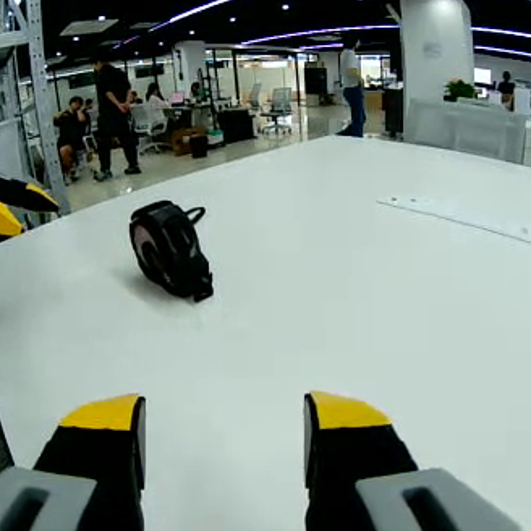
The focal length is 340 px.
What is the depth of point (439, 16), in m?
3.615
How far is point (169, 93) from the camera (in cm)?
535.5
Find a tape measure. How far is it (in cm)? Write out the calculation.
Location: (170, 250)
Edge pixels: (163, 200), (175, 295)
Span in pixels = √((175 − 163)² + (295 − 200)²) = 96 px
Actual span ≈ 9.4 cm
Depth = focal length × actual span / span in pixels = 340 × 9.4 / 96 = 33.3 cm
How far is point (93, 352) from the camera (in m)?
0.266
